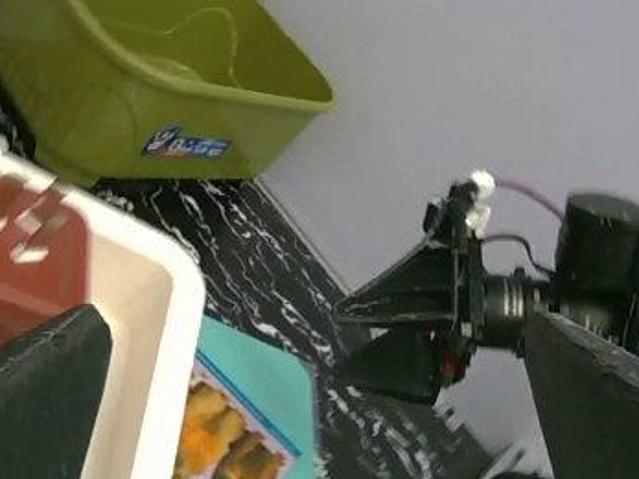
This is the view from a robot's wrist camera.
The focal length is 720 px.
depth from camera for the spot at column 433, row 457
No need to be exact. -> 0.82 m
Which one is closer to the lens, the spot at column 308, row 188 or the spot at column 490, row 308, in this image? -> The spot at column 490, row 308
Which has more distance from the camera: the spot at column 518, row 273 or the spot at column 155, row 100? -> The spot at column 155, row 100
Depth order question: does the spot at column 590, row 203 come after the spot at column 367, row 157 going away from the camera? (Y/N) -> N
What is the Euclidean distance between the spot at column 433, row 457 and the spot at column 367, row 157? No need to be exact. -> 0.41 m
